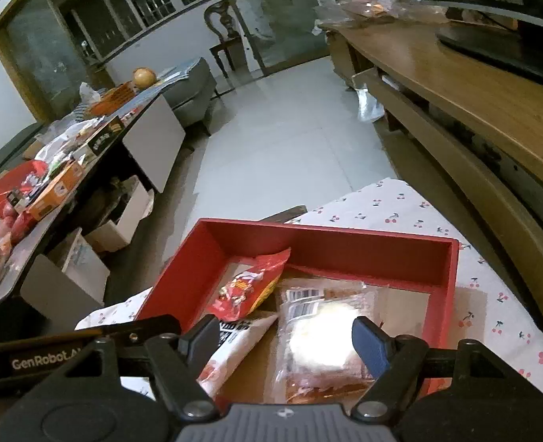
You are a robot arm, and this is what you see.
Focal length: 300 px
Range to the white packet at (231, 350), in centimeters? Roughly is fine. 23 cm
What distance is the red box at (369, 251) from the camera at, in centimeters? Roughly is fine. 26 cm
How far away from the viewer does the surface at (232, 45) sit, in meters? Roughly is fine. 2.92 m
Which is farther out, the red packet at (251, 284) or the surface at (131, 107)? the surface at (131, 107)
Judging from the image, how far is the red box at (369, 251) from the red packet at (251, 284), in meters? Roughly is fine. 0.12 m
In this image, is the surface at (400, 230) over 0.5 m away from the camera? no
